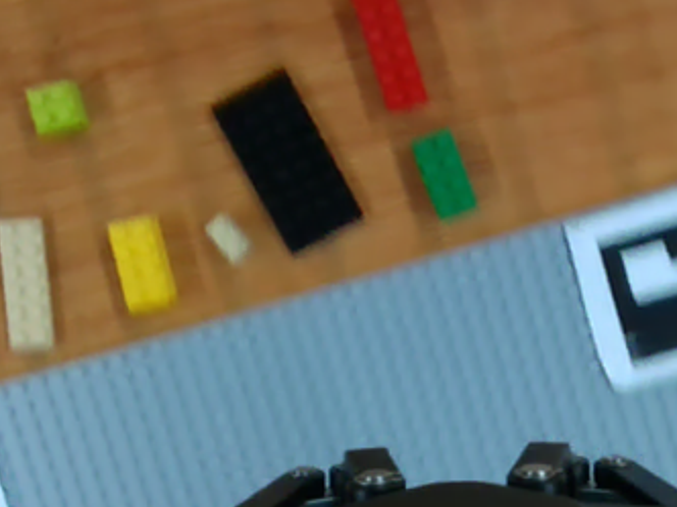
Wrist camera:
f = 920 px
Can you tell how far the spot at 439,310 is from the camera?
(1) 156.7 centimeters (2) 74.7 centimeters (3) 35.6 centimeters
(3) 35.6 centimeters
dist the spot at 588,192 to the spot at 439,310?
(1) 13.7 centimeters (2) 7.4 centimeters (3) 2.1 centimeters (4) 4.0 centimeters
(2) 7.4 centimeters
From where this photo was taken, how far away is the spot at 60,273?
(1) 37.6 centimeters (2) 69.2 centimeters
(1) 37.6 centimeters
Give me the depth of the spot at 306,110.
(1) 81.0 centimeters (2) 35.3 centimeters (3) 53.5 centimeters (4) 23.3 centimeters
(2) 35.3 centimeters
